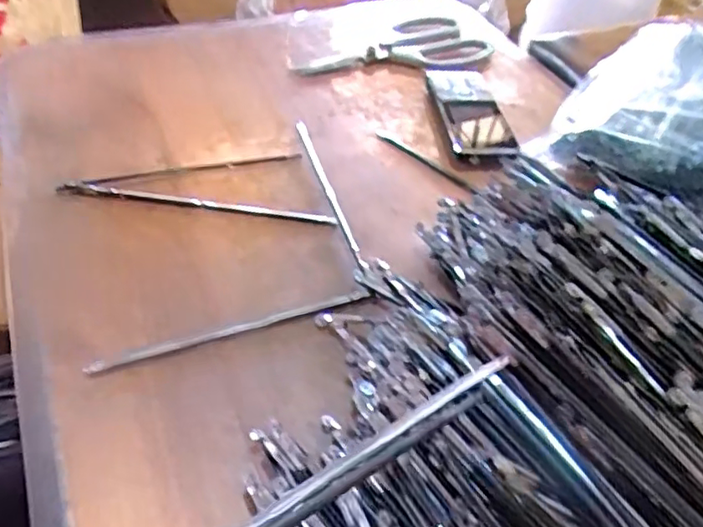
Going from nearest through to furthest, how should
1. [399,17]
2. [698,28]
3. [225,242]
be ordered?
1. [225,242]
2. [698,28]
3. [399,17]

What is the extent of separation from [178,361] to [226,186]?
0.483ft

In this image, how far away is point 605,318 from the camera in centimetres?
25.4

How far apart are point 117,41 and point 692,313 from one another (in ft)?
1.689

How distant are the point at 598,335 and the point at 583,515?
0.230 ft

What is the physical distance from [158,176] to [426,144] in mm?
207

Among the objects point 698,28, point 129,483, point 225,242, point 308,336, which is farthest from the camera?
point 698,28

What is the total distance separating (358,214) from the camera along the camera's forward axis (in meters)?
0.423

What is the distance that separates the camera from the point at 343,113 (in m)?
0.502

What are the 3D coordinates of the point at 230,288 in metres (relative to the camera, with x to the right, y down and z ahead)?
(-0.073, 0.015, 0.370)

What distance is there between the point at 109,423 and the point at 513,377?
19.3 centimetres

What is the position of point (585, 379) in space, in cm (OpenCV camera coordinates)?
(9.4, 4.7, 24.8)

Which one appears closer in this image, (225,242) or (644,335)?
(644,335)

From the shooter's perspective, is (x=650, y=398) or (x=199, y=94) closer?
(x=650, y=398)

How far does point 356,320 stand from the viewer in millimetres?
347

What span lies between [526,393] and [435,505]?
6.0 centimetres

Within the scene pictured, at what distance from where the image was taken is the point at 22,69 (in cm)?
50.6

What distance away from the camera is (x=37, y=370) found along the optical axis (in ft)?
1.044

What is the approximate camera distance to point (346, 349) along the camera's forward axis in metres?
0.338

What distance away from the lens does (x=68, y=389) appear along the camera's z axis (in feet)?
1.028

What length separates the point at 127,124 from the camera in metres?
0.474

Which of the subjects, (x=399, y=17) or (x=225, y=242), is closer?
(x=225, y=242)

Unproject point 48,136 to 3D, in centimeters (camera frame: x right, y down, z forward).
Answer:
(-21.5, -9.0, 43.9)
